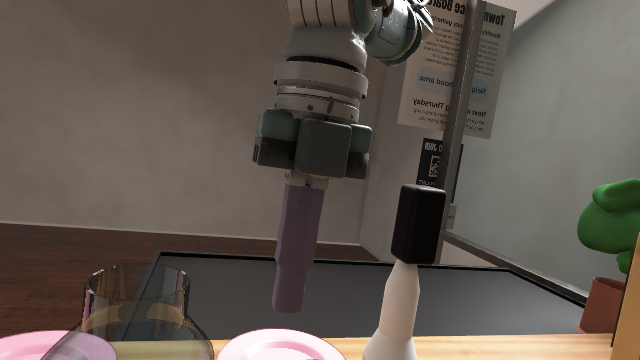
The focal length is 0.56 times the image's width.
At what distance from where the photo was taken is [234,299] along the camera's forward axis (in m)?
0.879

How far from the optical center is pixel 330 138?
237mm

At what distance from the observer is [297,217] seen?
27.0 centimetres

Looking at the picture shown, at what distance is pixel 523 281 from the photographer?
1.375 metres

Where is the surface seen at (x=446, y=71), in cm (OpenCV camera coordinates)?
(67.9, -58.2, 194.9)

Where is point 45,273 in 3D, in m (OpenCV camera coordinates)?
(-2.070, 0.705, 2.739)

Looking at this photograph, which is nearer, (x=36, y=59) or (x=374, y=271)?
(x=374, y=271)

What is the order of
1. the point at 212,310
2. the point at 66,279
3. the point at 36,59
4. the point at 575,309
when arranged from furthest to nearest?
the point at 36,59
the point at 66,279
the point at 575,309
the point at 212,310

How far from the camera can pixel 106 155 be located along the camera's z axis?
398.9 cm

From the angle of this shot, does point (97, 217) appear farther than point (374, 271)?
Yes

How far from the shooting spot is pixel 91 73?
3.849 meters

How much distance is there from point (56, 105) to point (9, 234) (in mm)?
1357

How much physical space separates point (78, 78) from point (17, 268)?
2056mm

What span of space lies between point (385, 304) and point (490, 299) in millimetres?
914

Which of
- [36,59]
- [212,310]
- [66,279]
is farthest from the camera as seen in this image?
[36,59]

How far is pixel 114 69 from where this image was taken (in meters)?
3.903

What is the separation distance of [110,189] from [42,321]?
7.114 ft

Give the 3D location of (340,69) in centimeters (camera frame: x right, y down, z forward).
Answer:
(1.4, -7.3, 24.0)

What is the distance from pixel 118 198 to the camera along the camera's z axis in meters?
4.078

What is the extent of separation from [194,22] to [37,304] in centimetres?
311.9

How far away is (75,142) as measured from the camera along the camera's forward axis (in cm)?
389.1

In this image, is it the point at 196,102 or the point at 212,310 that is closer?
the point at 212,310

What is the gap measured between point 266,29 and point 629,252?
163.47 inches
